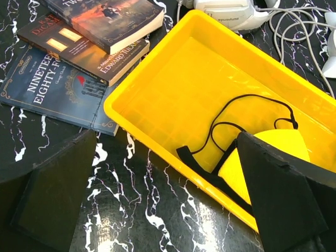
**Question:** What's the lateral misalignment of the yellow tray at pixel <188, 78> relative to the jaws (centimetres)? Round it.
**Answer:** right: 3 cm

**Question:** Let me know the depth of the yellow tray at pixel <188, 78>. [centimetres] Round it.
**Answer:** approximately 45 cm

